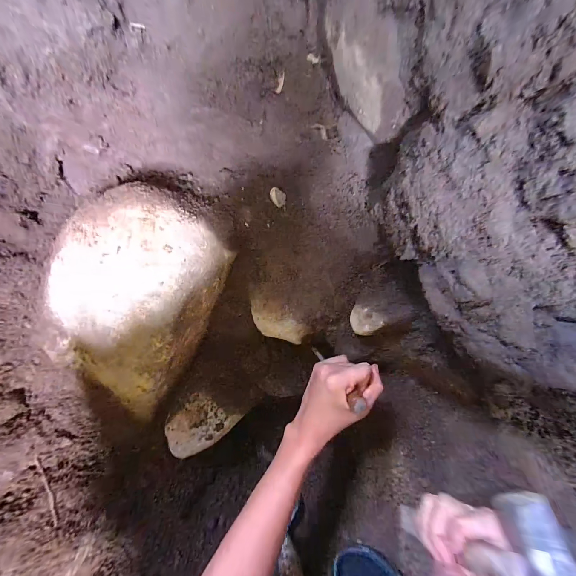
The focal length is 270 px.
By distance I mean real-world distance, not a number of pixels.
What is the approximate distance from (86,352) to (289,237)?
34.2 cm

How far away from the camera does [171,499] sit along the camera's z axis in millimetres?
473

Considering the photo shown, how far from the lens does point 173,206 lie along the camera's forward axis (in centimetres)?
34.9

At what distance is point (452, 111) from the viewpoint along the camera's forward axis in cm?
20.3

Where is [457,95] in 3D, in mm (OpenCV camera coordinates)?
(121, -137, 194)

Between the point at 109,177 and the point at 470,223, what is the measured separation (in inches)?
18.56

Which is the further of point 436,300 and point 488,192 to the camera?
point 436,300

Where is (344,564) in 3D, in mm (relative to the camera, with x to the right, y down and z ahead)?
(84, 415, 411)

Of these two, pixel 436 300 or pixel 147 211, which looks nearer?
pixel 436 300

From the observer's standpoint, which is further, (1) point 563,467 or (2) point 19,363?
(2) point 19,363

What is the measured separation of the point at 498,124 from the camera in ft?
0.599

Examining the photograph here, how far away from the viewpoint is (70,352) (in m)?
0.414

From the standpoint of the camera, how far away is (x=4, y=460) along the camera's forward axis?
385mm

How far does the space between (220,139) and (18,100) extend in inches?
8.93

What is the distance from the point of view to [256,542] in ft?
0.948

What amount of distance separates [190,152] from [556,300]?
1.514ft

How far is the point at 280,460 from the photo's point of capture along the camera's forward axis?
333mm

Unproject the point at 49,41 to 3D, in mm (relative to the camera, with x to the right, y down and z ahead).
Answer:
(-244, -252, 280)

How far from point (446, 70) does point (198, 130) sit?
32.1 centimetres

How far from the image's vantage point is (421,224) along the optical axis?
10.10 inches

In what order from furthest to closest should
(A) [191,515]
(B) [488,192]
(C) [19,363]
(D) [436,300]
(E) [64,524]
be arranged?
(A) [191,515] → (C) [19,363] → (E) [64,524] → (D) [436,300] → (B) [488,192]

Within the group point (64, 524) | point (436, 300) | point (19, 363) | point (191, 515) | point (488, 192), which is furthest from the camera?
point (191, 515)

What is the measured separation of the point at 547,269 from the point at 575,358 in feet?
0.221
